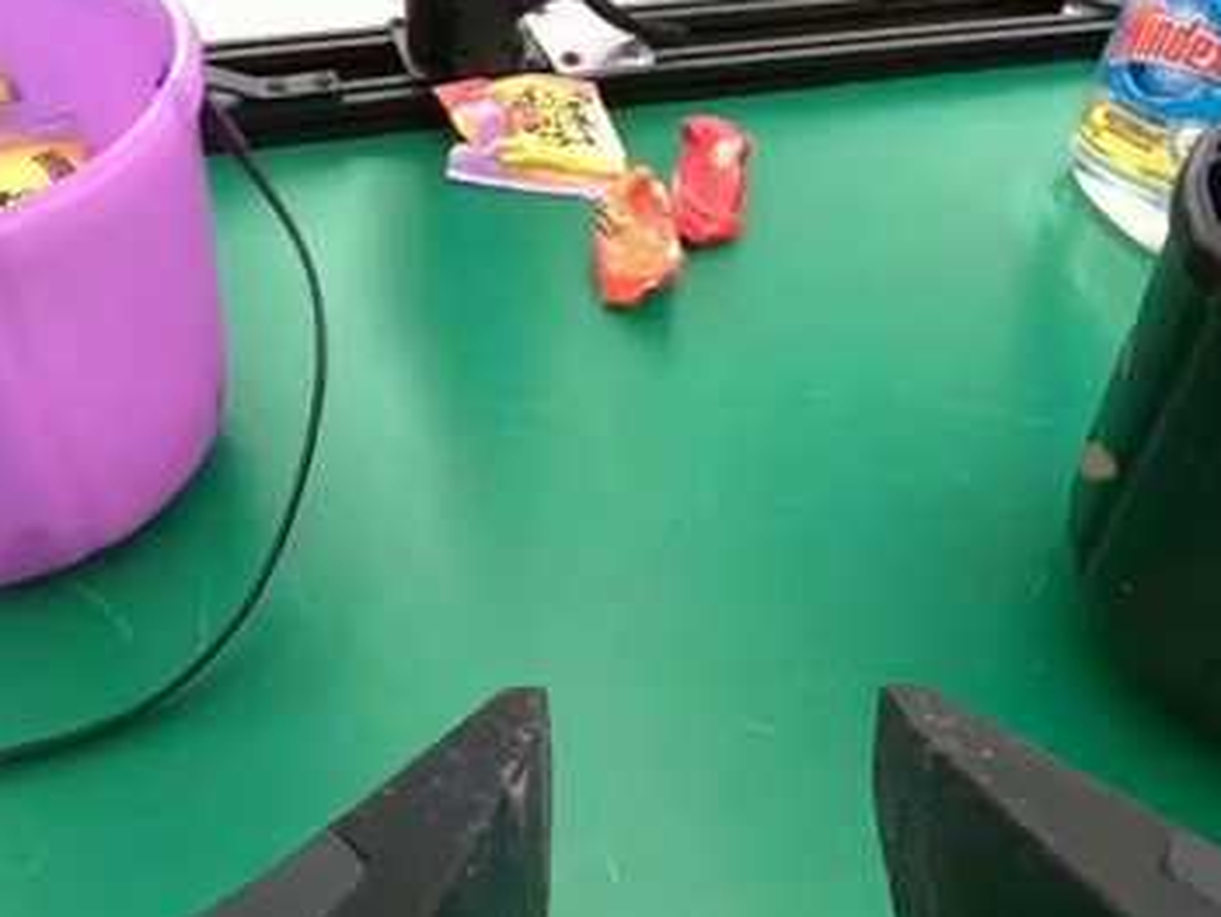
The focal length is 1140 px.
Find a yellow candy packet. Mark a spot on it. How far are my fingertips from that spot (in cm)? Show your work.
Where the fingertips would meet: at (711, 747), depth: about 10.9 cm
Yellow candy packet: at (542, 144), depth: about 49.9 cm
Forward = object depth - fingertip depth = 49.9 - 10.9 = 39.0 cm
Right of the fingertips: about -3.6 cm
Down from the fingertips: about -19.9 cm
Distance = sqrt(forward^2 + right^2 + down^2) = sqrt(39.0^2 + (-3.6)^2 + (-19.9)^2) = 43.9 cm
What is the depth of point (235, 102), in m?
0.499
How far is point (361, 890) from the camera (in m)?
0.067
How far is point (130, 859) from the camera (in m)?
0.293
